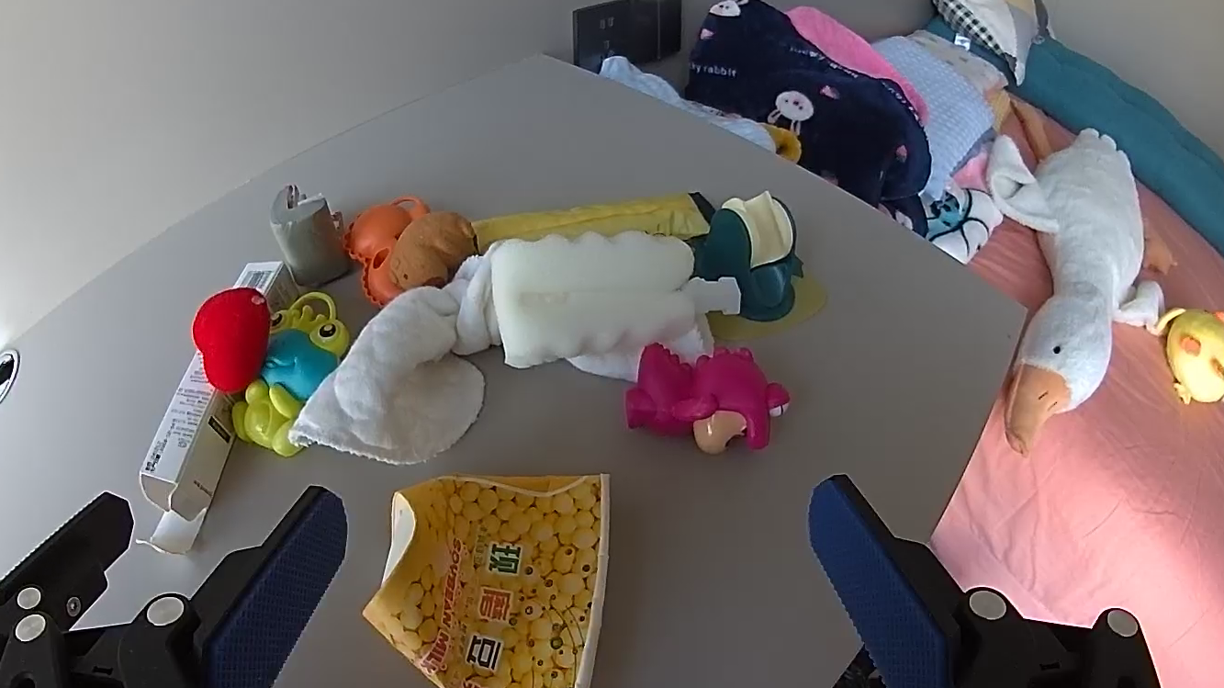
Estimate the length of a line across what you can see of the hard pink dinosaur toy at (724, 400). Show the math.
True size ≈ 5.7 cm
Edge pixels: (639, 372), (772, 416)
Size in pixels = √((772 - 639)² + (416 - 372)²) = 140 px
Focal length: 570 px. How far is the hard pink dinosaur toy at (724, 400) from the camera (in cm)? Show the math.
Depth = focal length · true size / size in pixels = 570 · 5.7 / 140 = 23.2 cm
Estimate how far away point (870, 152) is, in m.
0.484
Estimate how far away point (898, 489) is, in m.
0.218
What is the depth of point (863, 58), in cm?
55.7
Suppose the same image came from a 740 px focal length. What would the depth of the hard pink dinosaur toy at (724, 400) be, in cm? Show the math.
Depth = focal length · true size / size in pixels = 740 · 5.7 / 140 = 30.1 cm
